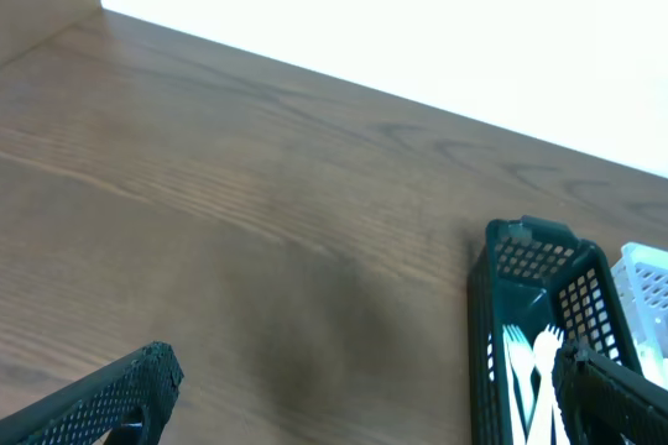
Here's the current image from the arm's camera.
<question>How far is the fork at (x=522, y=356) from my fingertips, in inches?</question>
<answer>14.3</answer>
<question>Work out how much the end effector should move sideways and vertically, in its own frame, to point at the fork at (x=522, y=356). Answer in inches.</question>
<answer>right: 6.4, then down: 8.9</answer>
